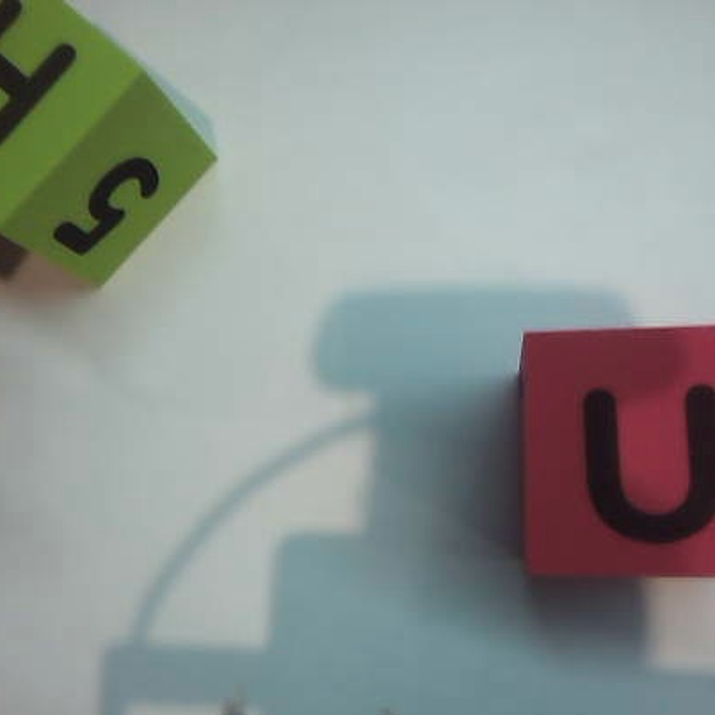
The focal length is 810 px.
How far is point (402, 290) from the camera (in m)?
0.22
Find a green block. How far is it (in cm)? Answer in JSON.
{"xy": [16, 102], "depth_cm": 19.0}
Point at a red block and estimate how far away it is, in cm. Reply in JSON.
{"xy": [653, 427], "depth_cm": 16.2}
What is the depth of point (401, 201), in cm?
22.7
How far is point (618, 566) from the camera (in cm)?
16.0
